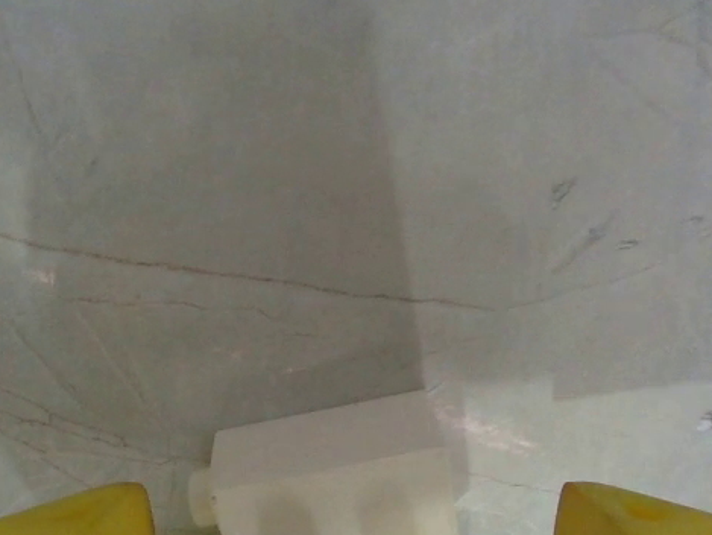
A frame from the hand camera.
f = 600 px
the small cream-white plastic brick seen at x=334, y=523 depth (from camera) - 94 millimetres
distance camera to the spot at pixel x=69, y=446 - 101 millimetres
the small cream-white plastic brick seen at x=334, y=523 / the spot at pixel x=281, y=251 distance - 44 millimetres
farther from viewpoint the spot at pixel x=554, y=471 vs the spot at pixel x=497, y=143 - the spot at pixel x=554, y=471
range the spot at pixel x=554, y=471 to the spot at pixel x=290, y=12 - 96 millimetres
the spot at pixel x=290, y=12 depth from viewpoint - 82 millimetres
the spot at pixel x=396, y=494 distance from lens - 94 millimetres
